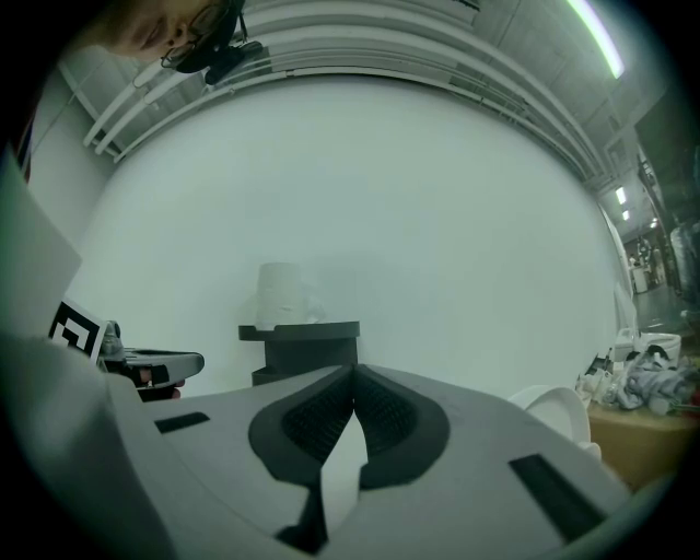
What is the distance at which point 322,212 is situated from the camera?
360 mm

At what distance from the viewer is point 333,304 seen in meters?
0.306

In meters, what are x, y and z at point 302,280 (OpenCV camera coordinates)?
(-0.095, 0.003, 0.316)

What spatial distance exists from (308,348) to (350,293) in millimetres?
126

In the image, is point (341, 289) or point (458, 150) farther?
point (458, 150)

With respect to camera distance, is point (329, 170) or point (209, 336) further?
point (329, 170)

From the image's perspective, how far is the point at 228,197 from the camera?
0.364 metres

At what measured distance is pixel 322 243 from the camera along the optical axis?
0.338 m

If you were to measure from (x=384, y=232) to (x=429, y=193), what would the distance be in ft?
0.646

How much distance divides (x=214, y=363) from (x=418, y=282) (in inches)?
18.10

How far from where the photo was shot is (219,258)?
12.63 inches

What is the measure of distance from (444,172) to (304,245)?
18.49 inches

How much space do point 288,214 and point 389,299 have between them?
29.3 centimetres

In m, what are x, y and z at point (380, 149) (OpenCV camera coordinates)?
(0.089, -0.397, 0.425)

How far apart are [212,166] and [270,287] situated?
0.545 metres

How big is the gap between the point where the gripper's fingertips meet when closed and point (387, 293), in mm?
225

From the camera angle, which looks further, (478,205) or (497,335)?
(478,205)

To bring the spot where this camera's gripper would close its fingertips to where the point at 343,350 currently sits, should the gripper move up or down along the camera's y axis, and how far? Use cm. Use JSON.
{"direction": "down", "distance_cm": 7.5}

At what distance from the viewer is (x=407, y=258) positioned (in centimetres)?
33.8

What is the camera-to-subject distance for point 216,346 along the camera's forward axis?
0.274 meters

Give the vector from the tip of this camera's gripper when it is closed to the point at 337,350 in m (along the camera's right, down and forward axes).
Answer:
(-0.017, 0.074, 0.172)

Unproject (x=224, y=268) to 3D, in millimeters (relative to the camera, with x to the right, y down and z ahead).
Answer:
(-281, -24, 316)

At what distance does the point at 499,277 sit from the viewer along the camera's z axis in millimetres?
349

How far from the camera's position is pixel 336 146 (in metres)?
0.424

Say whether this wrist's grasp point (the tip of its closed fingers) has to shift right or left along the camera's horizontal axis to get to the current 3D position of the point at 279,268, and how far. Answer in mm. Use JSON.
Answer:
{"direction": "left", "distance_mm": 111}
